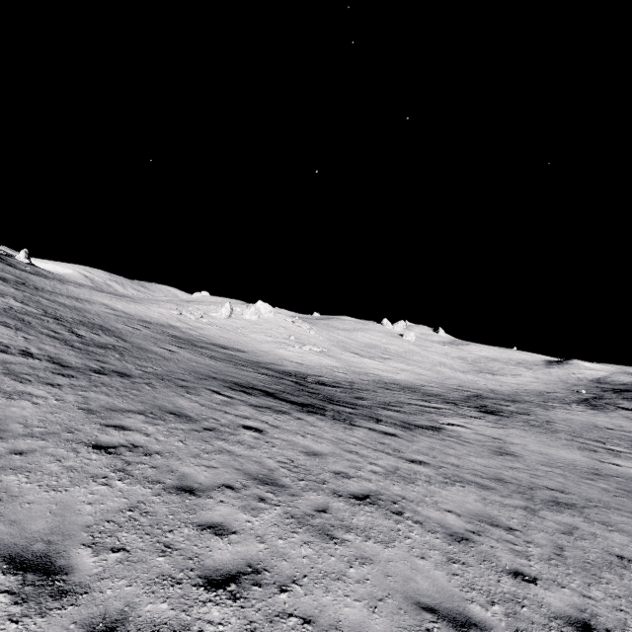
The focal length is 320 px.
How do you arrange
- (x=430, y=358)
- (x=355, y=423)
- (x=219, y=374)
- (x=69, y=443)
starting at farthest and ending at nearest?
(x=430, y=358), (x=219, y=374), (x=355, y=423), (x=69, y=443)

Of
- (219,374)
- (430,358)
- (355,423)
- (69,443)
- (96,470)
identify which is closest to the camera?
(96,470)

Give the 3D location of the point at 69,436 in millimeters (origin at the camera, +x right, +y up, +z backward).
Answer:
(-5272, -2588, -6762)

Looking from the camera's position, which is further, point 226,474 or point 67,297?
point 67,297

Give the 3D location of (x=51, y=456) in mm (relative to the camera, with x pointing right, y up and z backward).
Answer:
(-4970, -2648, -5945)

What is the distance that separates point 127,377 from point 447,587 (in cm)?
1146

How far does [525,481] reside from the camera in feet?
38.7

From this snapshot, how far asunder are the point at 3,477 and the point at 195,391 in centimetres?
725

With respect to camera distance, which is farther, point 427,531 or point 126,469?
point 427,531

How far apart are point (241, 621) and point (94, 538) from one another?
2358 millimetres

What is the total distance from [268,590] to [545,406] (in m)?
45.8

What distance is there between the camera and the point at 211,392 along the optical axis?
12828mm

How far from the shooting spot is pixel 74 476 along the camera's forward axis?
219 inches

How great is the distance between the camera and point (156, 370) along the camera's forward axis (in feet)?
45.3

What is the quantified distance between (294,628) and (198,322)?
128 ft

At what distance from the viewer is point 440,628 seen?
443 cm

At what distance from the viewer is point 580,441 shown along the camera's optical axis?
848 inches

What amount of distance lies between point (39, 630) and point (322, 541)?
12.7 feet

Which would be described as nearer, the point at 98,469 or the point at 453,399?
the point at 98,469

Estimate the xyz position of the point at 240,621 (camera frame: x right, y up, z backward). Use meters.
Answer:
(-0.91, -3.68, -3.80)

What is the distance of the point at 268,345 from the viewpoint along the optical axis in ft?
128

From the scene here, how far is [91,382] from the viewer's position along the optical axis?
402 inches

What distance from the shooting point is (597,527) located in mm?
9086
